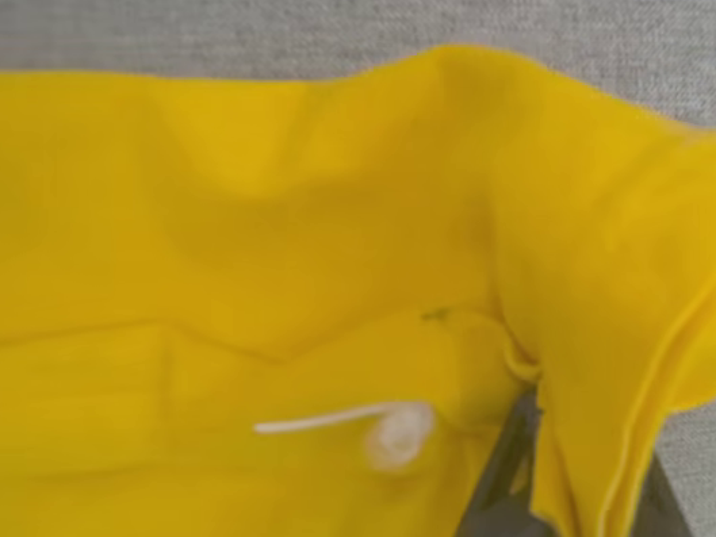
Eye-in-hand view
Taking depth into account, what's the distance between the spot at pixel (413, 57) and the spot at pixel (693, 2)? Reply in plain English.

Close to 0.062 meters.

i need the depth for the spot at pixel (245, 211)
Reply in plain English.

Close to 0.142 meters.

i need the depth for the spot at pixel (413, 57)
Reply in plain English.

Somewhere near 0.131 meters.

